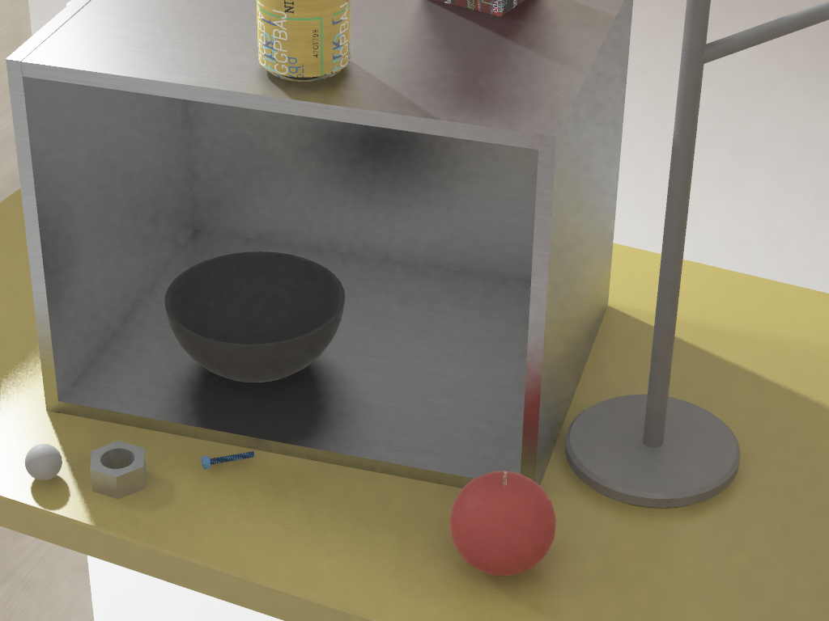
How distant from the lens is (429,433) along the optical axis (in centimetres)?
137.7

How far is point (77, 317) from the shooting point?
1.415 meters

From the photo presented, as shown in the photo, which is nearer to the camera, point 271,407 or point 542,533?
point 542,533

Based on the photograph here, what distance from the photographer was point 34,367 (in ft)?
4.804

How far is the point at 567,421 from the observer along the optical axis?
141.1 centimetres

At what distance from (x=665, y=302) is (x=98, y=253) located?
0.451 m

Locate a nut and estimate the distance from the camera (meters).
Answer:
(118, 470), 1.318 meters

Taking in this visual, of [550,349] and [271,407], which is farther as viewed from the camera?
[271,407]

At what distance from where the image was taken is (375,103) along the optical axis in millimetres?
1205

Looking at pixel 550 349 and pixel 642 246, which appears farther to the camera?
pixel 642 246

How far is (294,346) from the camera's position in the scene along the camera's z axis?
1379mm

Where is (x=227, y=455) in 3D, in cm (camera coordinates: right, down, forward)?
(-14.1, 10.9, 136.8)

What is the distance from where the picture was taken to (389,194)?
1559 millimetres

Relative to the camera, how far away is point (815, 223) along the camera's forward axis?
3332mm

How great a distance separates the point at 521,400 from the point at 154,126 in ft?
1.252

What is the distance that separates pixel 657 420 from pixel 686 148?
0.225 metres

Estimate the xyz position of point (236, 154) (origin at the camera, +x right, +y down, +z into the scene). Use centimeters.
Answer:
(-15.4, -13.5, 158.2)

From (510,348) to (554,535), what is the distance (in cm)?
26.5

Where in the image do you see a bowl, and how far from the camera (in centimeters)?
[255,314], 149.0 centimeters
